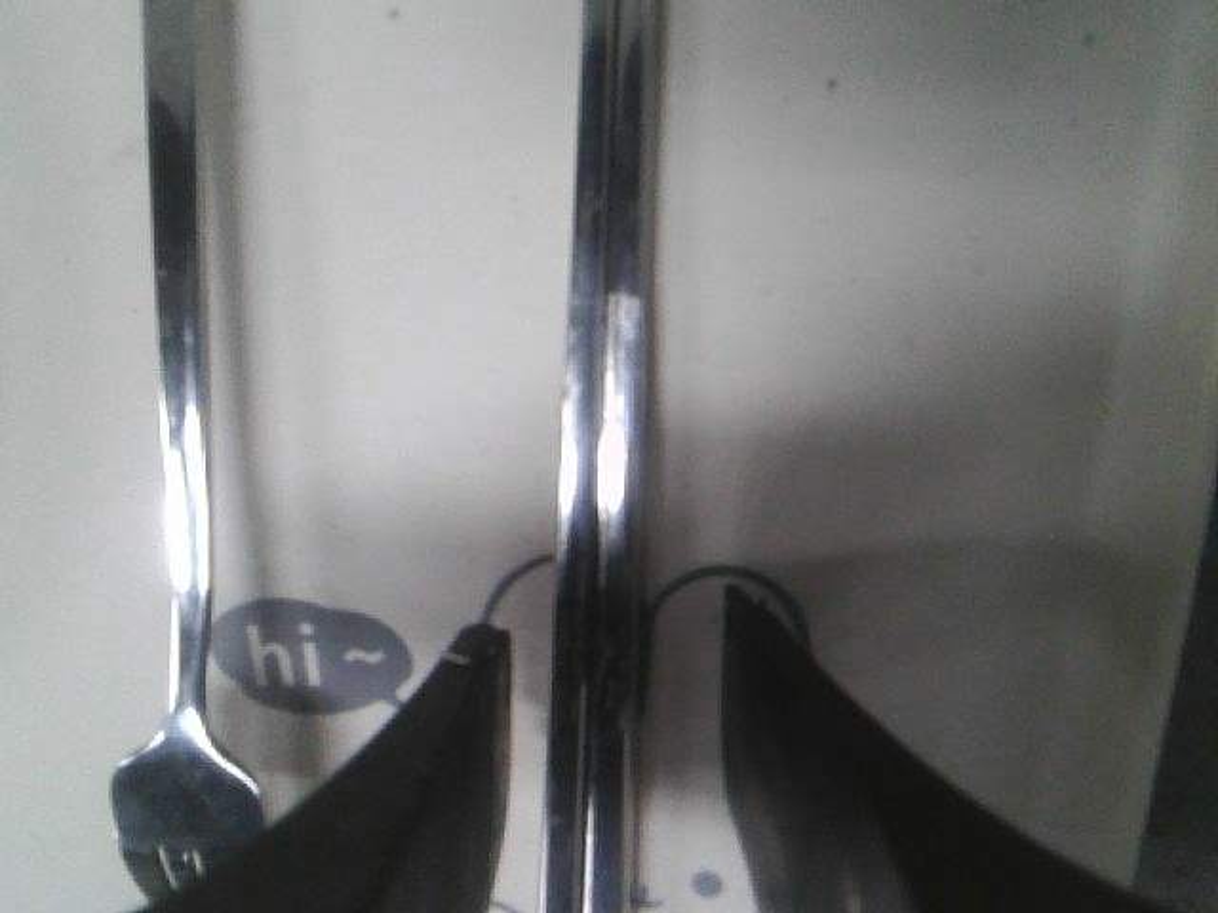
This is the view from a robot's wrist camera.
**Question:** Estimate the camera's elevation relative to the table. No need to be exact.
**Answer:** 0.12 m

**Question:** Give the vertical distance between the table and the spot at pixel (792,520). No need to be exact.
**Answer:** 0.00 m

